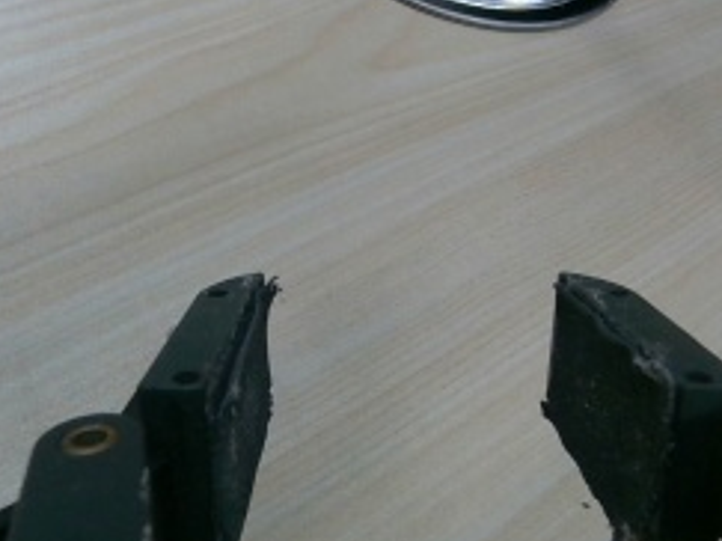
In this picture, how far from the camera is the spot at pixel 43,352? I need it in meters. Depth: 0.150m.
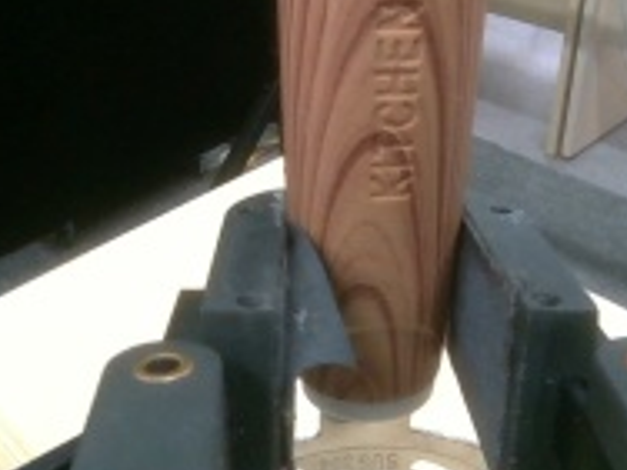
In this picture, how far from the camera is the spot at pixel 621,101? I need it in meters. Depth: 1.887m.
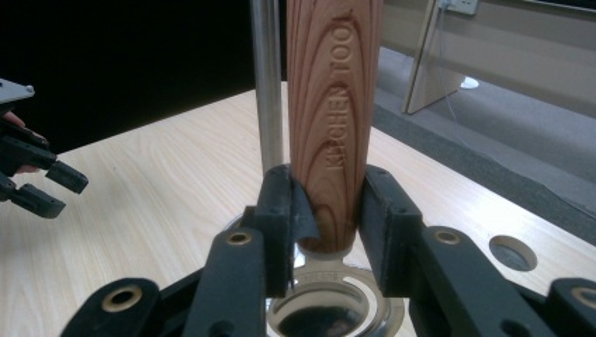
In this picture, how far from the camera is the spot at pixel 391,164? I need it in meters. Depth: 0.467m.
